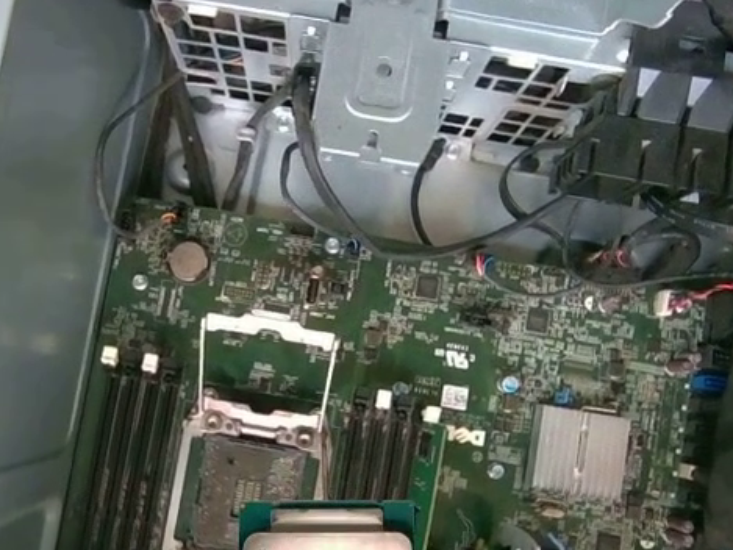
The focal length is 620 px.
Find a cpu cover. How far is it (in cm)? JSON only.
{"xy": [268, 322], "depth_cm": 31.8}
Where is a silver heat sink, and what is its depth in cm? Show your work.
Pixel: (579, 449)
Edge pixels: (530, 447), (626, 460)
Apparent span = sqrt((626 - 530)^2 + (460 - 447)^2) = 97 px
Physical span: about 4.7 cm
Depth = focal length * physical span / apparent span = 620 * 4.7 / 97 = 30.0 cm
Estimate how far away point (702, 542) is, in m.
0.29
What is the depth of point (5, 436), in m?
0.24
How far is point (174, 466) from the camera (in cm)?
31.4
